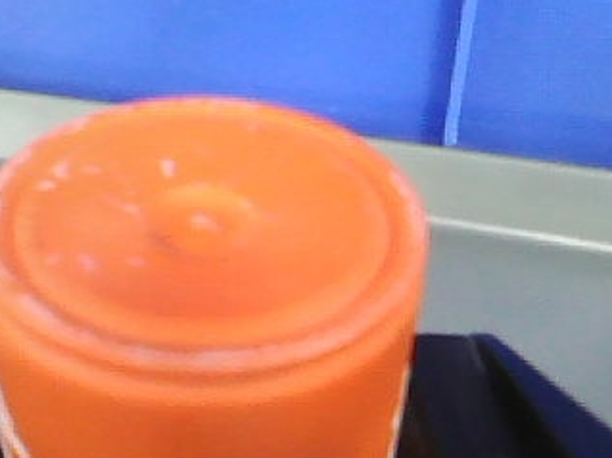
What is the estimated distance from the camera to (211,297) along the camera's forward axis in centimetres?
7.9

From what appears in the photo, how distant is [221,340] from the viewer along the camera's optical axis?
0.075 meters

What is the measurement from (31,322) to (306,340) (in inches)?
0.85

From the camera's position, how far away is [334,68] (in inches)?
9.65

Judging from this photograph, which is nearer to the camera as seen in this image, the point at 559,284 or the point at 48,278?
the point at 48,278

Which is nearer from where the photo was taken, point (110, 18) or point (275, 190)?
point (275, 190)

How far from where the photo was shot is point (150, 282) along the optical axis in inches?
3.11

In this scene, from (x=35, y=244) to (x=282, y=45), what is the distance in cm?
17.0

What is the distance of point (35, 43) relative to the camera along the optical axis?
251mm

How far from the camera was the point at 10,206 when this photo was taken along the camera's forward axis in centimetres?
8.6

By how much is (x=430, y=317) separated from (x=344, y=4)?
0.079 metres

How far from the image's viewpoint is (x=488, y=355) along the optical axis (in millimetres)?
104

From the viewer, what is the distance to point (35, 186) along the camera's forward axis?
0.089 m

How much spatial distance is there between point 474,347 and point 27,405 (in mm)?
50

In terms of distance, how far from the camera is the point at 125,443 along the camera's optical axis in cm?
7.7

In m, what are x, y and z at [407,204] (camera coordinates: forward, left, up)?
(0.090, -0.009, 0.002)

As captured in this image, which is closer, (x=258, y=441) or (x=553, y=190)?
(x=258, y=441)

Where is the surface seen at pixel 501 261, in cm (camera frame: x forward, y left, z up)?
(23.0, -4.5, -0.7)

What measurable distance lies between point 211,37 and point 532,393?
169 millimetres

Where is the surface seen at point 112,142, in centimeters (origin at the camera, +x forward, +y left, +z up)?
(9.4, 2.0, 0.9)
